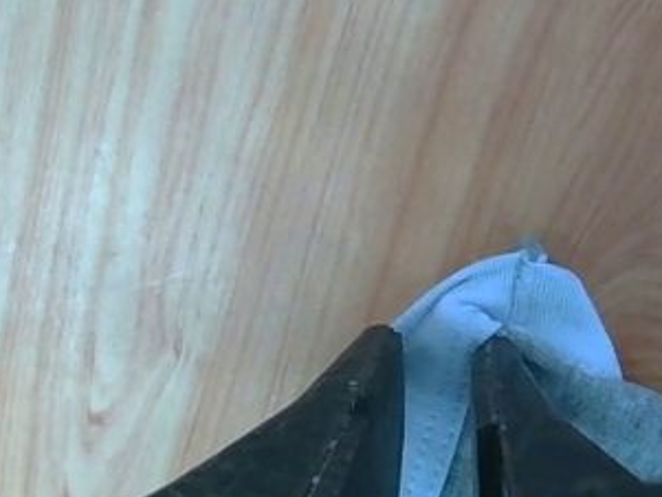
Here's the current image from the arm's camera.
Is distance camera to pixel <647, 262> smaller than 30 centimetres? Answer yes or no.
Yes.
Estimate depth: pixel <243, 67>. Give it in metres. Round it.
Around 0.14 metres.
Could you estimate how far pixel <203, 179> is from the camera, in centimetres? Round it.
Around 15 centimetres.
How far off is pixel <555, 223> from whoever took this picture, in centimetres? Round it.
Around 15 centimetres.
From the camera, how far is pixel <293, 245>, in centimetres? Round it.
Around 15 centimetres.
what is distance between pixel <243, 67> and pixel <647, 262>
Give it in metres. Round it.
Around 0.07 metres.
